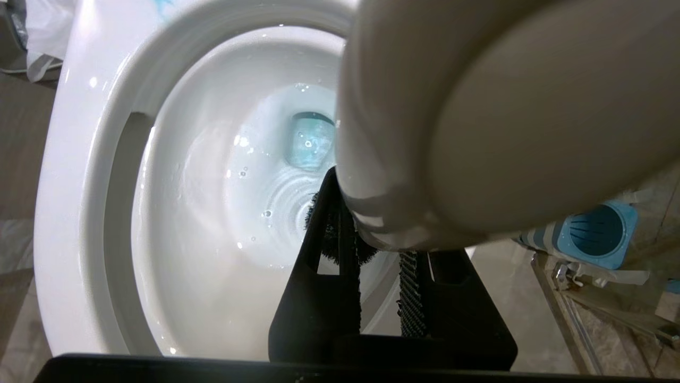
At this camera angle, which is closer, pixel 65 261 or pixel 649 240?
pixel 65 261

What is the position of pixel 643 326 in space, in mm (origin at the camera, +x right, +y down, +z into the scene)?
(401, 179, 449)

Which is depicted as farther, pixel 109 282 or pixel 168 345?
pixel 168 345

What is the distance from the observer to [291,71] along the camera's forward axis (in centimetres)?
38.9

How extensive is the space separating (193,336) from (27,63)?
370mm

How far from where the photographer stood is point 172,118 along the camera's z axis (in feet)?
1.17

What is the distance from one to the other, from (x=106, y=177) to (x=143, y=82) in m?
0.09

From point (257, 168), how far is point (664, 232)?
29.86 inches

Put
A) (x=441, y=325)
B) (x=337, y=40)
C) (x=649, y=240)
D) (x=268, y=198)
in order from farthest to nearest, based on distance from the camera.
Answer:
(x=649, y=240)
(x=268, y=198)
(x=337, y=40)
(x=441, y=325)

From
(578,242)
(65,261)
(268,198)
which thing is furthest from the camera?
(578,242)

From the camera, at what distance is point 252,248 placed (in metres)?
0.43

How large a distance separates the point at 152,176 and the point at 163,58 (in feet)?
0.40

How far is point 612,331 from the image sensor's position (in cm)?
64.2

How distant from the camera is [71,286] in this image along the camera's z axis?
28.0cm

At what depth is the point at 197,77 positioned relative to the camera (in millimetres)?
350

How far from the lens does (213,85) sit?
1.206 feet

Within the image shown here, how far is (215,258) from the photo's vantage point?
0.41 metres

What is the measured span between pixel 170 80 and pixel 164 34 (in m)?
0.05

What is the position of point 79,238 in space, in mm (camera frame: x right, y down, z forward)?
(-218, 38, 282)

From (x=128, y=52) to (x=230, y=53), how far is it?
9.7 centimetres

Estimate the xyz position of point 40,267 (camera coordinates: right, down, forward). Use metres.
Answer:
(-0.250, 0.063, 0.280)

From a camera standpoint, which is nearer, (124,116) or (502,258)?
(124,116)

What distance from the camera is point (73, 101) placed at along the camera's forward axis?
0.917ft
